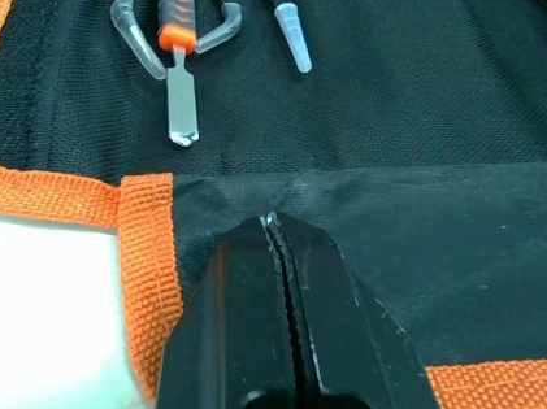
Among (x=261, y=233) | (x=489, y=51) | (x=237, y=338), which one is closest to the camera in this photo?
(x=237, y=338)

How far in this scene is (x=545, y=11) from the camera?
16.9 centimetres

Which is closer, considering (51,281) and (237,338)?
(237,338)

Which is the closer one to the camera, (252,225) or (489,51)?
(252,225)

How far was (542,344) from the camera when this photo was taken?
0.106m

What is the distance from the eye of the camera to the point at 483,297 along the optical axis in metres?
0.108

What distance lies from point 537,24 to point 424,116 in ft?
0.208

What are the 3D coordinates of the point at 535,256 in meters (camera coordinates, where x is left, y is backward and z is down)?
(-0.055, -0.114, 0.011)

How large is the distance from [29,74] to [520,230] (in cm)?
11.5

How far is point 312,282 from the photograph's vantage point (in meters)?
0.072

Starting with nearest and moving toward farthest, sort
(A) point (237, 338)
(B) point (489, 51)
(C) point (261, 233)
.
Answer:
(A) point (237, 338), (C) point (261, 233), (B) point (489, 51)

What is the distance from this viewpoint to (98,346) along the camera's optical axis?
94mm

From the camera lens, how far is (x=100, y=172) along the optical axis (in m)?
0.108

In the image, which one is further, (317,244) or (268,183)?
(268,183)

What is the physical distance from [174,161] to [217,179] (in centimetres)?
1.3

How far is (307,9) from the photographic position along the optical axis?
0.486 ft

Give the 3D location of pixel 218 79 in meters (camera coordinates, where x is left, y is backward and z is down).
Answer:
(0.014, -0.130, -0.032)

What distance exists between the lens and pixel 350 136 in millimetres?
127

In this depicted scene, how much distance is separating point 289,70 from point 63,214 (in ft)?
0.228

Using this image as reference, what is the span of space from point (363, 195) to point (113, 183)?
54mm

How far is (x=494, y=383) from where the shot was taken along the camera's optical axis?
0.329 ft

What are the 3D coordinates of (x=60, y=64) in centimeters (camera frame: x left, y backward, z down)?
(5.1, -11.6, -3.3)
